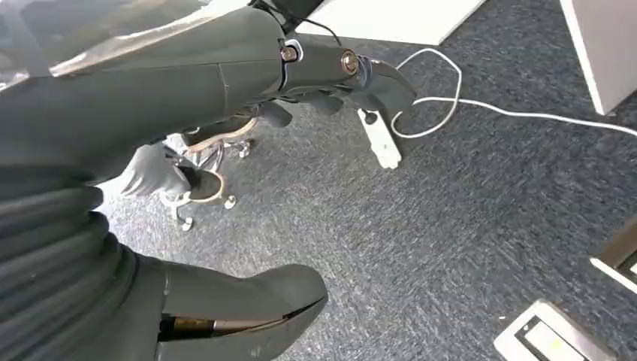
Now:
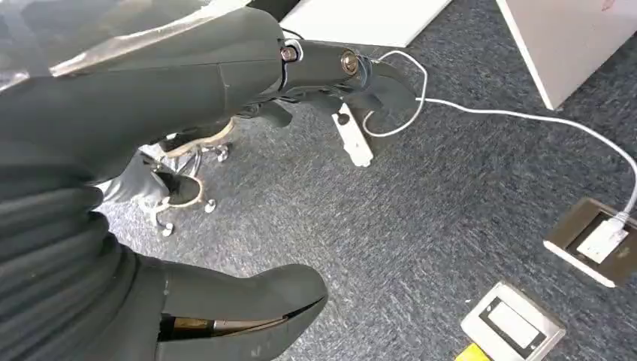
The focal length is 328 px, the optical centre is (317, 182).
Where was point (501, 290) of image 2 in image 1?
[540, 309]
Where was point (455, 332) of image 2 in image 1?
[487, 350]
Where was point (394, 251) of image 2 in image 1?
[422, 259]
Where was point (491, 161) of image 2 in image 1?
[531, 168]
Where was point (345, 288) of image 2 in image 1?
[367, 295]
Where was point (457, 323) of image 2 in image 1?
[490, 341]
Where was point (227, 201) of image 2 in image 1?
[247, 198]
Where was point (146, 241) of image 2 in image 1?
[165, 235]
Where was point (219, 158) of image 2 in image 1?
[241, 154]
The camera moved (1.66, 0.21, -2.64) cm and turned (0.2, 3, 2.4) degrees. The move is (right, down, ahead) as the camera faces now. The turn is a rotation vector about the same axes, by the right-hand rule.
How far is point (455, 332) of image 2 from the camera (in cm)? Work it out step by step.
Match in image 1: (487, 350)
Lens distortion: small
With the camera's turn undone = (487, 350) rotated by (-0.2, -3, -2.4) degrees = (473, 340)
Parallax in x = 473 - 455 = 18 px
Pixels from centre = 473 - 317 = 156 px
Depth = (focal length * move right - pixels from centre * move ahead) / parallax = (328 * 1.66 - 156 * (-2.64)) / 18 = (544.48 - (-411.84)) / 18 = 956.32 / 18 = 53.1 cm
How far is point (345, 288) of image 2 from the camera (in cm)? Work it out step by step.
Match in image 1: (367, 295)
Lens distortion: small
With the camera's turn undone = (367, 295) rotated by (-0.2, -3, -2.4) degrees = (354, 294)
Parallax in x = 354 - 345 = 9 px, too small to triangulate
Estimated depth ≈ 63.8 cm
